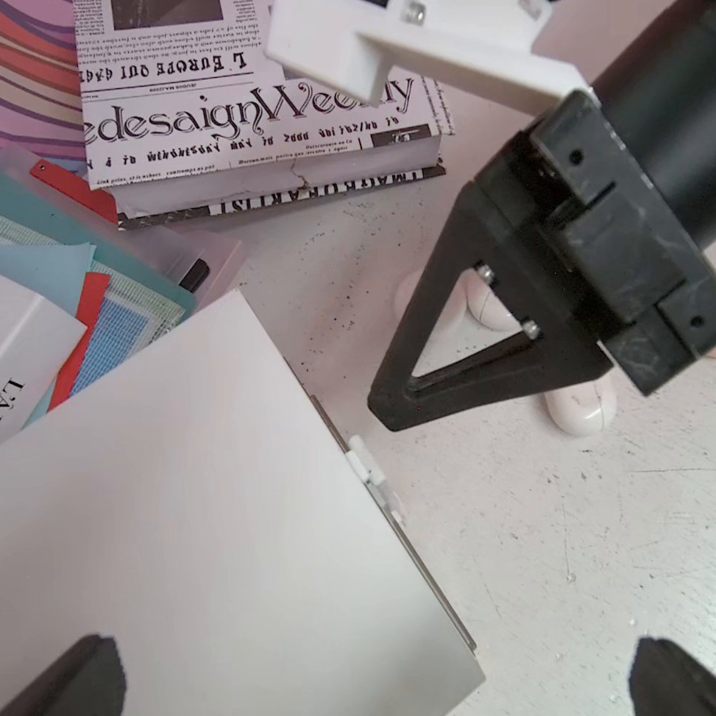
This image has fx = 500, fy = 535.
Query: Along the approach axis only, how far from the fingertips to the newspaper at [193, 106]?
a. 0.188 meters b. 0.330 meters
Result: b.
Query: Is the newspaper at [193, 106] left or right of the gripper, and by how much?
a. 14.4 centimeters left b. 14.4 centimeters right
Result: a.
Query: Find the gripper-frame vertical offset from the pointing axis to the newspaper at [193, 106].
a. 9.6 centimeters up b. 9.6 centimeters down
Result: a.
